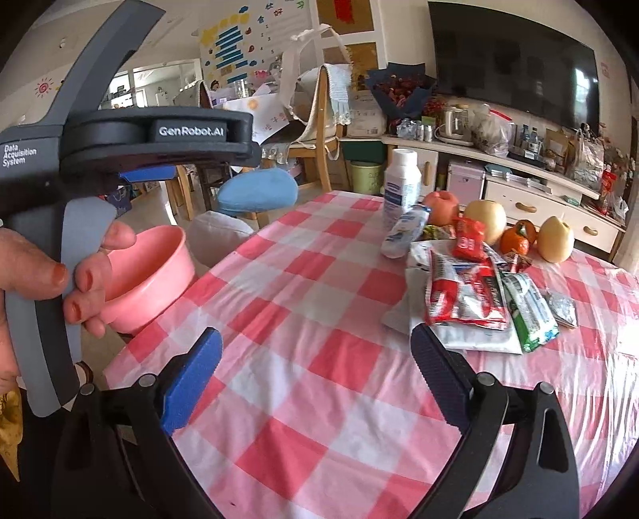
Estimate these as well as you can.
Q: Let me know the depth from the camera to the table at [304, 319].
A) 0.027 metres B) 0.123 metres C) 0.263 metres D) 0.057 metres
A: C)
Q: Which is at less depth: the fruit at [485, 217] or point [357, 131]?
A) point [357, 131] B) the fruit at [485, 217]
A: B)
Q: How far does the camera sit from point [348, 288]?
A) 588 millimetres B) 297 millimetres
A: B)
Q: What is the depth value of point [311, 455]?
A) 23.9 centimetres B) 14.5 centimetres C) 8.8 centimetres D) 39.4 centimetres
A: B)
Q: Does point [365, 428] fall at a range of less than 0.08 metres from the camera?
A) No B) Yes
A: A)
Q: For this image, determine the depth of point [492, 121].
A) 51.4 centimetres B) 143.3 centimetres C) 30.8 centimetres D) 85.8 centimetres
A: D)
